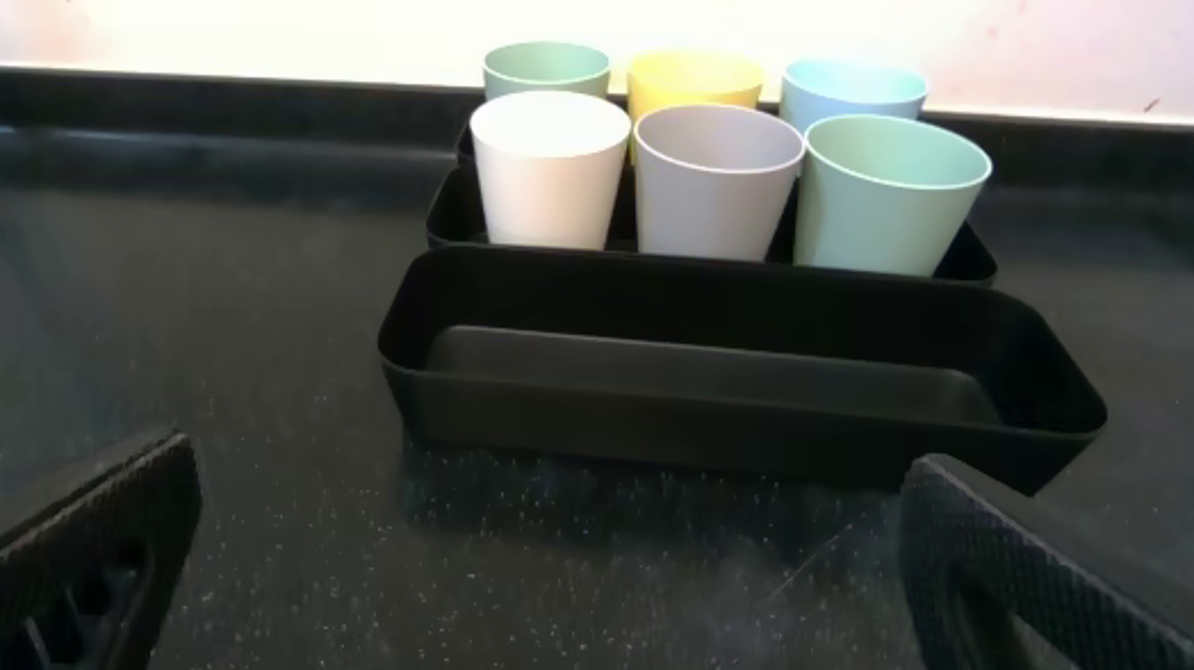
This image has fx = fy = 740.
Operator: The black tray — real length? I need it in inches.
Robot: 10 in
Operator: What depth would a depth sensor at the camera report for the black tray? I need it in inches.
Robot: 10 in
